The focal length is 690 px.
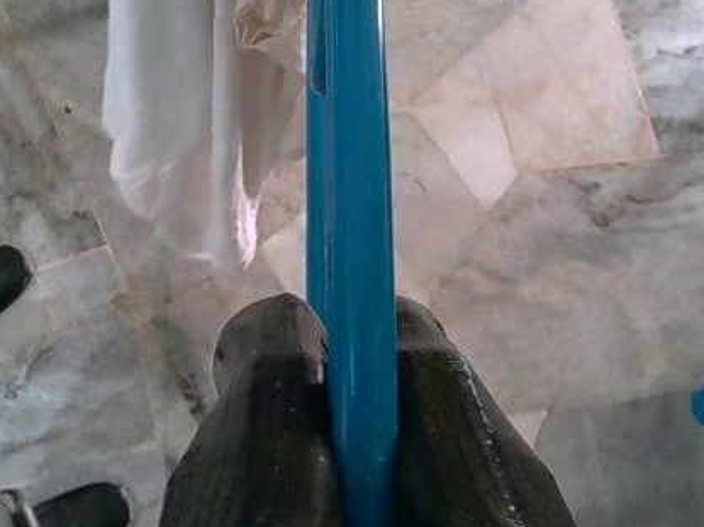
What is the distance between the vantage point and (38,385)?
69.7 centimetres

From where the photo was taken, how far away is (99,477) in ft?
2.223

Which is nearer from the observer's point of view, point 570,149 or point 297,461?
point 297,461

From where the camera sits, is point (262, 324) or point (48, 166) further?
point (48, 166)

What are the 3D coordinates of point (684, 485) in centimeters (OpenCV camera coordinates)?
(37.1, 25.1, 79.1)

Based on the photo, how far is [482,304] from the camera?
0.815 meters

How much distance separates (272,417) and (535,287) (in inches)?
31.65

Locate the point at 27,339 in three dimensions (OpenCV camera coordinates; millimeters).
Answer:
(-352, 83, 711)

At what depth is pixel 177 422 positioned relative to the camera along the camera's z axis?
0.706 meters

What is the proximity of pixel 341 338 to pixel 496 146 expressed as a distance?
0.856 meters

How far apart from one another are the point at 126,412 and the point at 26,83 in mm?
417

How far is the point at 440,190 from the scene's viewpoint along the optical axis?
85.5 centimetres

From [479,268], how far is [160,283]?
14.62 inches

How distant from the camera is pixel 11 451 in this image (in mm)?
672

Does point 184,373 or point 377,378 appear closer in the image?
point 377,378

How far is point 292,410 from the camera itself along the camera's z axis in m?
0.065

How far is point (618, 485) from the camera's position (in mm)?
776

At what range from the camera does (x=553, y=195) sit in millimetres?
883

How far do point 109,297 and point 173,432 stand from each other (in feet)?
0.549

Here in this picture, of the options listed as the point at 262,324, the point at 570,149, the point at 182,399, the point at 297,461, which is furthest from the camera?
the point at 570,149

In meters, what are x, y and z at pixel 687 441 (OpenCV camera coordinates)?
(0.380, 0.205, 0.808)

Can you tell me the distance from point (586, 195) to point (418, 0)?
335 mm

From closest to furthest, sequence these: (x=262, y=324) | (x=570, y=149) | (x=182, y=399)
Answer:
1. (x=262, y=324)
2. (x=182, y=399)
3. (x=570, y=149)
